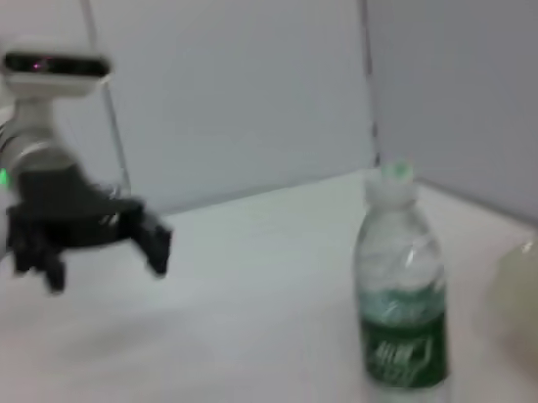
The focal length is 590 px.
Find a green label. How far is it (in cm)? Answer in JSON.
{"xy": [404, 356], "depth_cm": 39.1}
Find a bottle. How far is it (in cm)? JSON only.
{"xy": [399, 268], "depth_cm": 38.0}
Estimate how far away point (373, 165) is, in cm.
98.7
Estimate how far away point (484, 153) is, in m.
0.74
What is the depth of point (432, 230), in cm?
71.3
